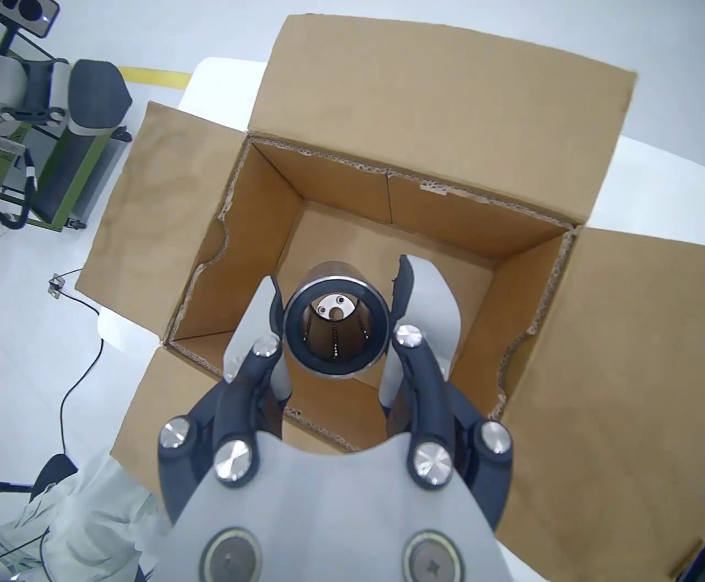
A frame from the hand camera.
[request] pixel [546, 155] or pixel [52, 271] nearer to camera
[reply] pixel [546, 155]
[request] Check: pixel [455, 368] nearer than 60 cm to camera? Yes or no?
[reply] Yes.
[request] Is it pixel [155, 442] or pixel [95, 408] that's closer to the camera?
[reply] pixel [155, 442]
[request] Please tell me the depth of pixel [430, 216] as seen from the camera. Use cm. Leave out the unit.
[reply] 28
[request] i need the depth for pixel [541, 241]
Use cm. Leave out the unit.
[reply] 22
